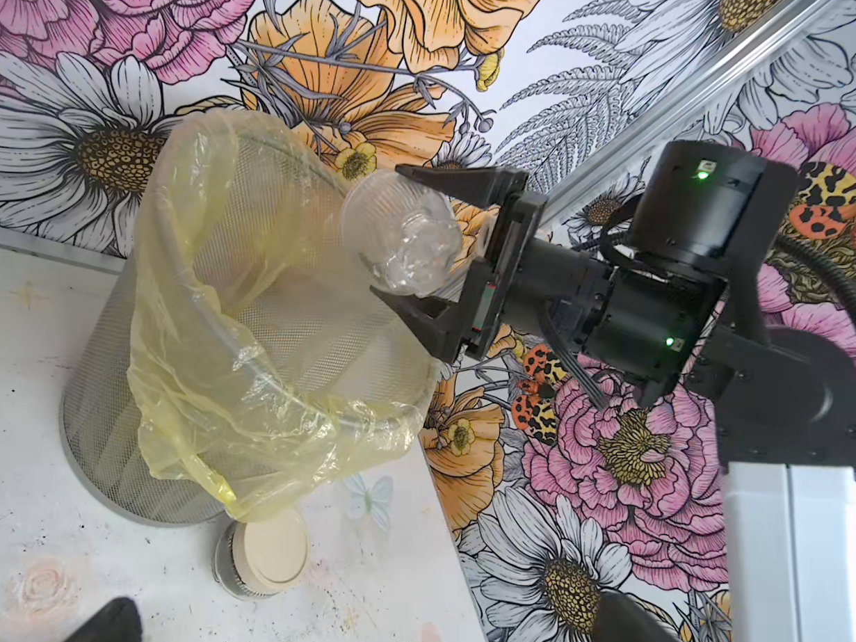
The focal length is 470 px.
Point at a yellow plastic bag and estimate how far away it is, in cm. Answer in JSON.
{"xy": [227, 361], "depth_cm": 25.3}
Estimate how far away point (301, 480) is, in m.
0.298
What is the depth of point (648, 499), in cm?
65.0
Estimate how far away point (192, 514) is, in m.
0.447
